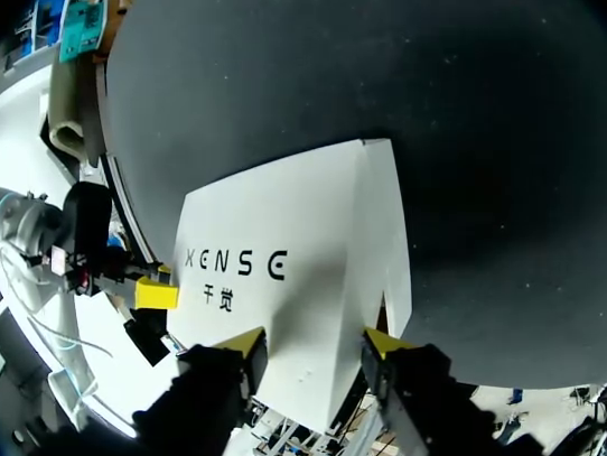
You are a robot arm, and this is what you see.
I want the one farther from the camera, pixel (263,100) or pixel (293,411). pixel (263,100)
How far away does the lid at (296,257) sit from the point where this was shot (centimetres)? 13.1 centimeters
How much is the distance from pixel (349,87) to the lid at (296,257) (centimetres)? 11.0 centimeters
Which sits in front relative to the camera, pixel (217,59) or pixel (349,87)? pixel (349,87)
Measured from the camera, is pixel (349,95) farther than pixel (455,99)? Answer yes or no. yes
